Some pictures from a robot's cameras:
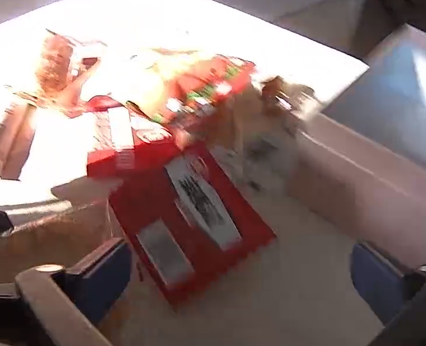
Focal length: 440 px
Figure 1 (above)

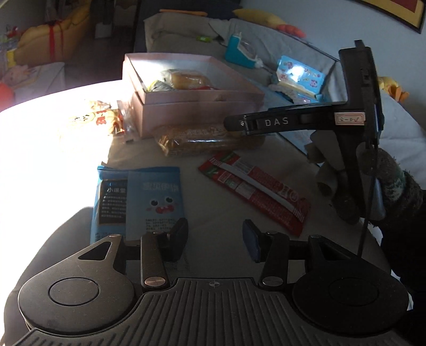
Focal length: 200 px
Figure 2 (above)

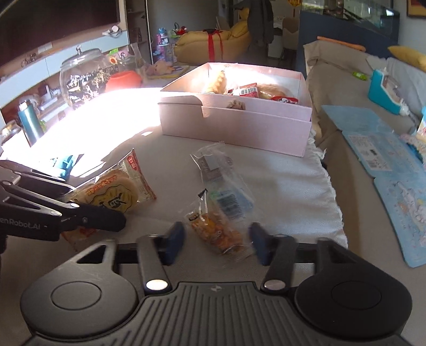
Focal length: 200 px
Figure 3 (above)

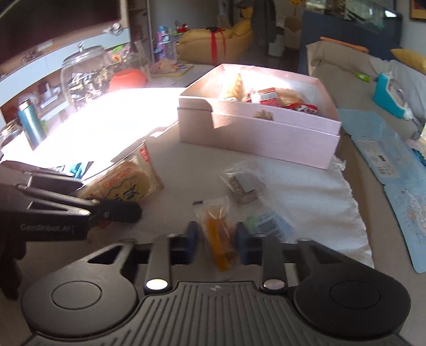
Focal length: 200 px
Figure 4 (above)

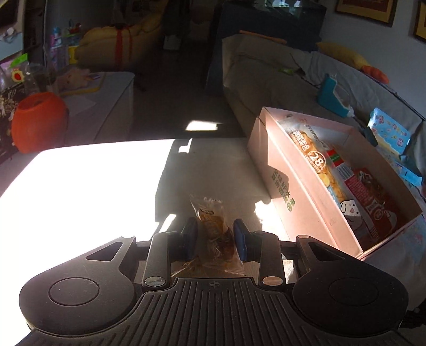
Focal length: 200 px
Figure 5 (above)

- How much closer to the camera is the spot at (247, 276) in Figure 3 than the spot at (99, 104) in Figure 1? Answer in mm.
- 164mm
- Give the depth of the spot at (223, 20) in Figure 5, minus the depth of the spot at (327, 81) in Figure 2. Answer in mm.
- 393mm
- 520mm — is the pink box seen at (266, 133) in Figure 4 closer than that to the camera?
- yes
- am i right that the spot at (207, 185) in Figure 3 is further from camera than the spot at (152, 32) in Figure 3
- no
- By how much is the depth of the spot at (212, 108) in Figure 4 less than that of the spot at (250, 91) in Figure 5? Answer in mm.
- 851mm
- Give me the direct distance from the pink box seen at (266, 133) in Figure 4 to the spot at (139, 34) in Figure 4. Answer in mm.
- 2789mm
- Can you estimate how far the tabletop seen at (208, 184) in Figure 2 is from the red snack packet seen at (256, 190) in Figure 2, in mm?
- 57mm
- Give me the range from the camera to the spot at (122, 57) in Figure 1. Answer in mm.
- 310mm
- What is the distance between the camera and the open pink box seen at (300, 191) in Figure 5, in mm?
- 166mm
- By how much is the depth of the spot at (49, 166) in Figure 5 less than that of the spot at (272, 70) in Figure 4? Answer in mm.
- 154mm
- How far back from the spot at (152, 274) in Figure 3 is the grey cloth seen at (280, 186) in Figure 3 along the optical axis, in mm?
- 140mm
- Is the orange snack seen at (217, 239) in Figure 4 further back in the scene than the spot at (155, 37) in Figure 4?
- no
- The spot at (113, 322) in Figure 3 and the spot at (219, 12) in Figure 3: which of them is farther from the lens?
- the spot at (219, 12) in Figure 3
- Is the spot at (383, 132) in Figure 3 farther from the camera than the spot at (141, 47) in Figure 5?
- no
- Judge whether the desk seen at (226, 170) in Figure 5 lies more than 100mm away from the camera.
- yes
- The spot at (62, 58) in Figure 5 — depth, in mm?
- 1726mm
